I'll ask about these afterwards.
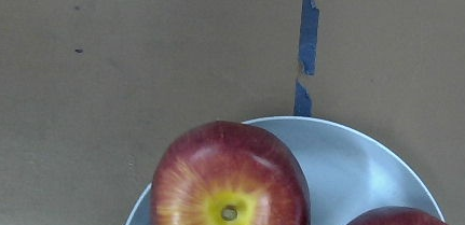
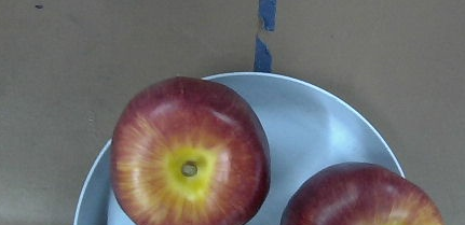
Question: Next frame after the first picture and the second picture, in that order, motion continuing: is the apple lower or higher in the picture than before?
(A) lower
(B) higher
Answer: B

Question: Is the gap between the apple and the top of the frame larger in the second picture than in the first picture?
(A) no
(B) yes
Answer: A

